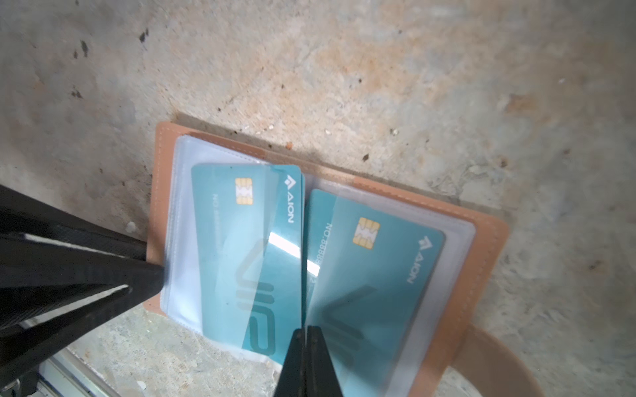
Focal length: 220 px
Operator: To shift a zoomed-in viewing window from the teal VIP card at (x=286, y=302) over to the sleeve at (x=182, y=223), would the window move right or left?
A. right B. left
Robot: B.
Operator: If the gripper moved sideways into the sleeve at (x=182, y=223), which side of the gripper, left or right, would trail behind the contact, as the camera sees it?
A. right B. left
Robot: A.
